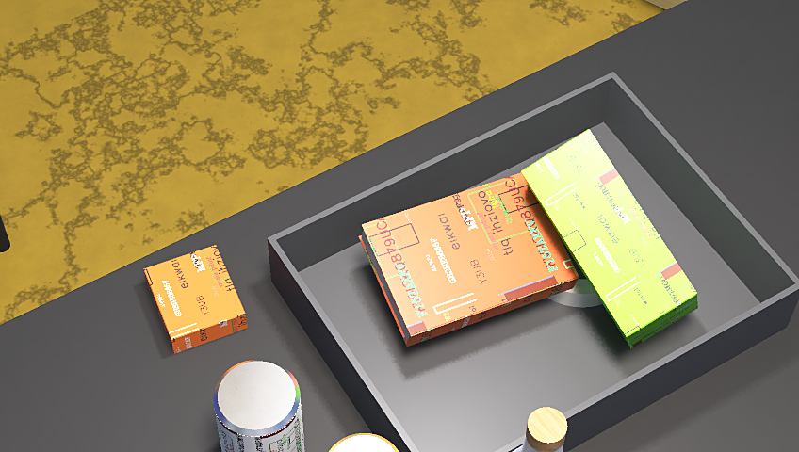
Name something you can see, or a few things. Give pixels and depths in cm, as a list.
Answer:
- book (466, 258): 143.0 cm

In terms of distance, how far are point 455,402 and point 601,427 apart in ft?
0.45

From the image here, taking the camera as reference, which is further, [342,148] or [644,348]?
[342,148]

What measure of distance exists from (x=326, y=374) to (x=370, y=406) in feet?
0.29

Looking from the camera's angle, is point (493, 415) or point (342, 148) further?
point (342, 148)

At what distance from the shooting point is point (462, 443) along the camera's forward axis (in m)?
1.39

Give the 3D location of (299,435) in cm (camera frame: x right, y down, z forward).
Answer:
(-8.7, 18.3, 133.1)

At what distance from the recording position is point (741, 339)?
1.43 metres

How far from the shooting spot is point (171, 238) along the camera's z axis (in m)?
2.54

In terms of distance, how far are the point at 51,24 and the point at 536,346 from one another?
1625 millimetres

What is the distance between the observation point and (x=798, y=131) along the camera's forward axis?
160.8cm

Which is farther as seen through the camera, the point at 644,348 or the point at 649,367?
the point at 644,348

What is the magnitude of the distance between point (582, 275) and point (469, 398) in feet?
0.59

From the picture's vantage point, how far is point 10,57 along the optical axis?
275.4 cm

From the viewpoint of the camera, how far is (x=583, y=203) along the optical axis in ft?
4.61

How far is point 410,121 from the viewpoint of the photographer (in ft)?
8.80

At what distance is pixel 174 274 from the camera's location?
1.46 m

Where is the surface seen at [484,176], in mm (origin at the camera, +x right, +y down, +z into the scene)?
(87, -50, 1556)
